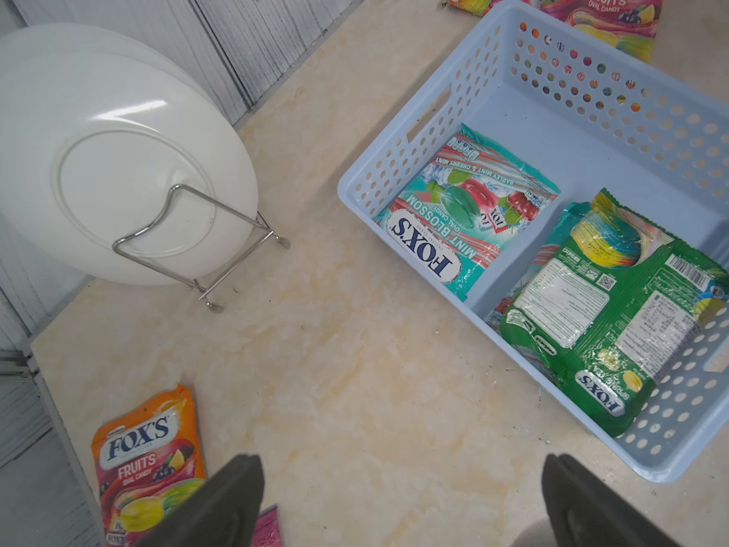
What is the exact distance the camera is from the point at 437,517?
274mm

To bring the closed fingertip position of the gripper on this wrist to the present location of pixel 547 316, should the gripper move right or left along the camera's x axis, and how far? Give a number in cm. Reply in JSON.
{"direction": "right", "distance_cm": 14.9}

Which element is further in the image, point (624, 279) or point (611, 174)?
point (611, 174)

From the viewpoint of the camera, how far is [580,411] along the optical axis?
198mm

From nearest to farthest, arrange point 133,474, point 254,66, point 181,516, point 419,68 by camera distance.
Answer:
point 181,516 < point 133,474 < point 419,68 < point 254,66

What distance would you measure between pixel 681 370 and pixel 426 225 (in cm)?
24.7

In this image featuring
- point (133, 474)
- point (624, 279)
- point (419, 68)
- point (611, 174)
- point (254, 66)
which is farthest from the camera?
point (254, 66)

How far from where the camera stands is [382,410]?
1.025 ft

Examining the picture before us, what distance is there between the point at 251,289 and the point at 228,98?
248 millimetres

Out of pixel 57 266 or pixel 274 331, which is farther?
pixel 57 266

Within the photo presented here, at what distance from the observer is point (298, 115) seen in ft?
1.437

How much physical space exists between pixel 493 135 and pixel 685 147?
172 mm

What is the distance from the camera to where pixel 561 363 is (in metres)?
0.244

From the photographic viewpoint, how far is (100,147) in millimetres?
269

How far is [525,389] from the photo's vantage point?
0.916ft

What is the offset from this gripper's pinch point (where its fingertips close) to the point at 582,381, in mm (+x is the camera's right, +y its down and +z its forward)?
(173, 29, 143)

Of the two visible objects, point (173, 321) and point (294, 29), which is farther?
point (294, 29)

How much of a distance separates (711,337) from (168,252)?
0.492 m

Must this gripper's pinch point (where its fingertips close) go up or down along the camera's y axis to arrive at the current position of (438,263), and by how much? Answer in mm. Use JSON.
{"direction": "up", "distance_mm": 64}

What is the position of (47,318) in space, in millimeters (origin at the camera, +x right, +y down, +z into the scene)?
(-454, 62, 485)

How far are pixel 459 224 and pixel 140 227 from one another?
30.5cm

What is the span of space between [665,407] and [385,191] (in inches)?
11.91

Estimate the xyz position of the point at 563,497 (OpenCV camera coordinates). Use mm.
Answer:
(52, 55, 73)

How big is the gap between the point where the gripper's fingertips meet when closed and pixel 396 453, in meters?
0.238

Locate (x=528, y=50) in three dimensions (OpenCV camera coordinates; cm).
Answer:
(16.9, -21.2, 30.9)

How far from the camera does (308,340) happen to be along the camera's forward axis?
1.163ft

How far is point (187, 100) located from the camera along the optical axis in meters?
0.283
